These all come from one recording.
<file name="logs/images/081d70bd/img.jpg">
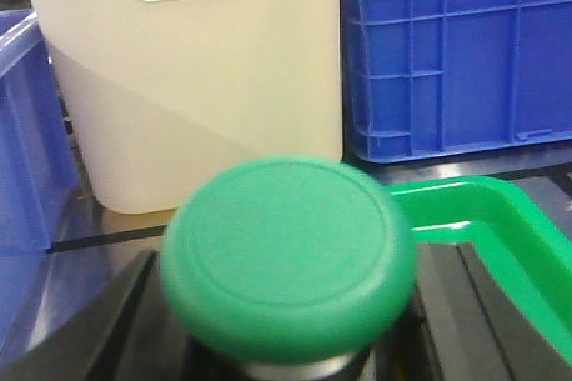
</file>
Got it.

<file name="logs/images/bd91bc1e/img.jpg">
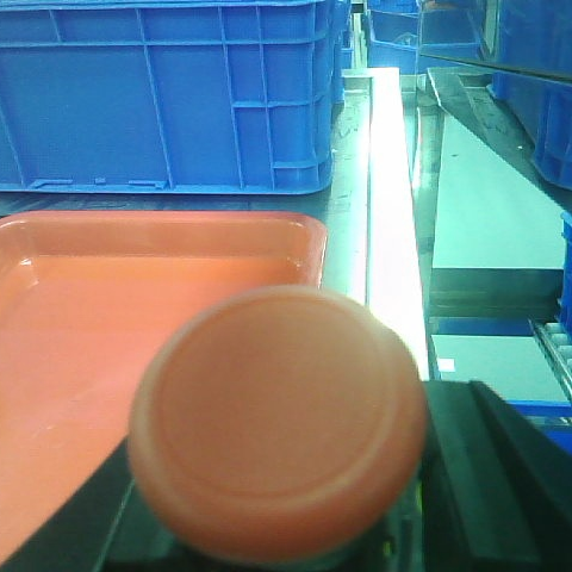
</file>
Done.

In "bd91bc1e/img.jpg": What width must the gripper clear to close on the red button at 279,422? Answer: approximately 3.9 cm
